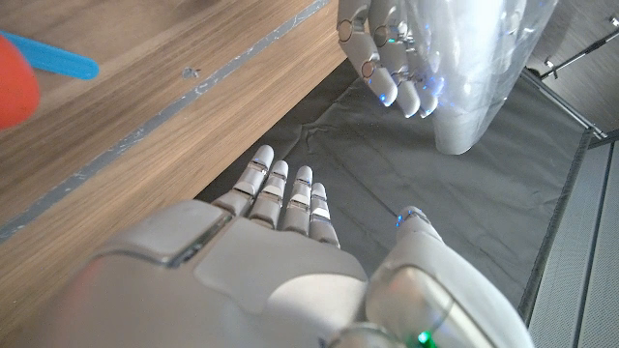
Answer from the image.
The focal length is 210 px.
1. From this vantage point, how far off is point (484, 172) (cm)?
68.6 centimeters
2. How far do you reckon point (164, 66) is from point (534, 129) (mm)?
1111 millimeters
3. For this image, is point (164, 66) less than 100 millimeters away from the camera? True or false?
False
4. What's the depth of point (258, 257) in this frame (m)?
0.065 meters
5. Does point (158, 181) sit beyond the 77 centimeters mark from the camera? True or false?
False
